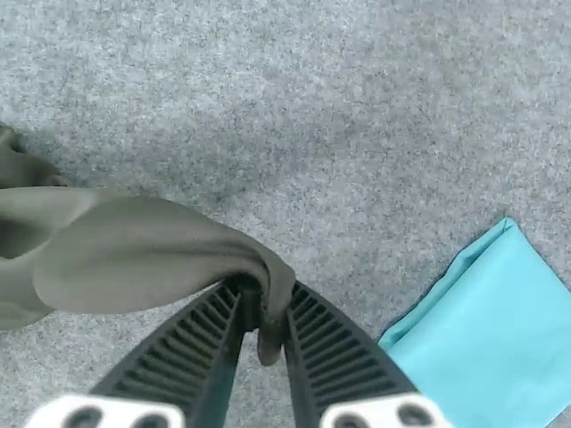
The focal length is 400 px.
Query: What distance separates the spot at (401, 229) from the camera?
Result: Around 0.299 meters.
Query: How far is the folded teal shirt at pixel (490, 330) from me, looking through this camera?
Result: Around 0.290 meters.
Query: Let me check the distance from the spot at (233, 184) to the folded teal shirt at pixel (490, 330).
Result: Around 0.211 meters.
